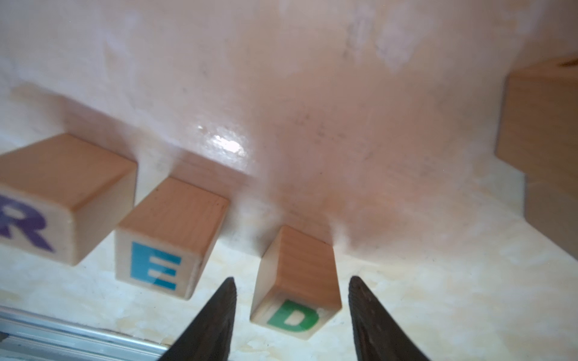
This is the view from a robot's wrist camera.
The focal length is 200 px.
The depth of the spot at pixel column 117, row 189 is seventy-nine millimetres.
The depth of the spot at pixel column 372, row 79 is sixty-eight millimetres.
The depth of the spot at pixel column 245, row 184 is eighty-nine millimetres.
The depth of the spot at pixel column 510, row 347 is one hundred forty-four millimetres.
